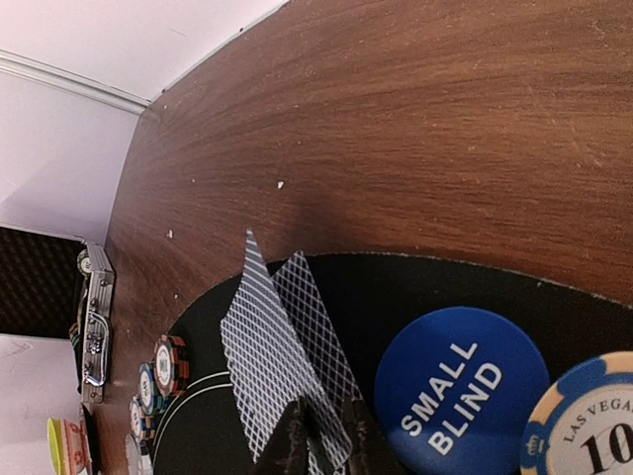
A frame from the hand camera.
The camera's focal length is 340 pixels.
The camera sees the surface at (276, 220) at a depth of 6 inches.
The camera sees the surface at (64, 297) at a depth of 20 inches.
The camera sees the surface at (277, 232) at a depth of 6 inches.
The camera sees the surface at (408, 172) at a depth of 4 inches.
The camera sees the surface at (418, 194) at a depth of 4 inches.
